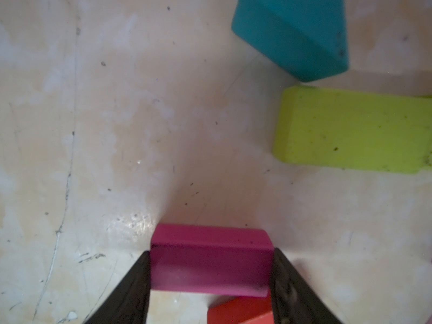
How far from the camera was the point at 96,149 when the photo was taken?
0.09 m

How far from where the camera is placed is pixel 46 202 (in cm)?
9.2

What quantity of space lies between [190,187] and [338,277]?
0.336ft

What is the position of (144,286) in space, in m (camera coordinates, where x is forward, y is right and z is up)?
(0.085, -0.034, -0.055)

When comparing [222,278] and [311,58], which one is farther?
[222,278]

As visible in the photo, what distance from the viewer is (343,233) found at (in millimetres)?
108

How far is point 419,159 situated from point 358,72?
0.142 ft

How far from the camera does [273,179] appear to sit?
9.7cm

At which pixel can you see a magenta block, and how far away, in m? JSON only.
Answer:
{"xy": [212, 260], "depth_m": 0.088}

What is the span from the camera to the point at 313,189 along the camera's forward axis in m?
0.10

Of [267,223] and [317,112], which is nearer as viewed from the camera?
[317,112]

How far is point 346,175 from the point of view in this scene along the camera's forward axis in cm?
9.9

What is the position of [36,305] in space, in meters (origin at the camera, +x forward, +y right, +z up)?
(0.107, -0.112, -0.084)

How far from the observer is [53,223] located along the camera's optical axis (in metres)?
0.10

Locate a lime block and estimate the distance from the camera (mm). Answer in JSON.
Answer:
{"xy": [350, 131], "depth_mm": 79}

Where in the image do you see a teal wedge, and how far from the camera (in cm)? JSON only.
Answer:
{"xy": [291, 36], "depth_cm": 6.1}

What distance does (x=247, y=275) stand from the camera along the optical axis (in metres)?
0.09

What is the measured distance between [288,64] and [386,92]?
0.05 metres

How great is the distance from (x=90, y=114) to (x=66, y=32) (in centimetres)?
3.3
